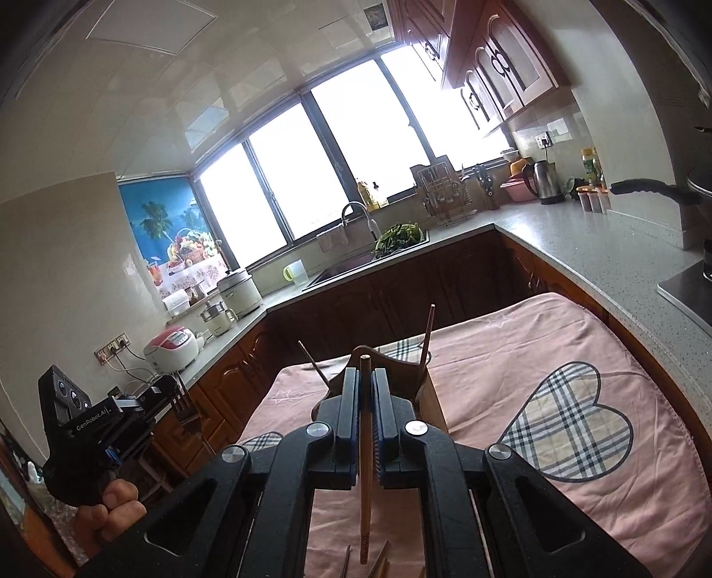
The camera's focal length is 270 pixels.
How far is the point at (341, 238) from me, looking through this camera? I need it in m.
around 1.964 m
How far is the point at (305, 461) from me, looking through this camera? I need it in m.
around 0.065 m
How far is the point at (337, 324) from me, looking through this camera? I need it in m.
around 1.626 m
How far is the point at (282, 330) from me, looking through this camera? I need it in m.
around 1.734 m
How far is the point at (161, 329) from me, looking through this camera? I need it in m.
around 1.444 m
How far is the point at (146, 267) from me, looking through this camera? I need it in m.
around 1.453 m
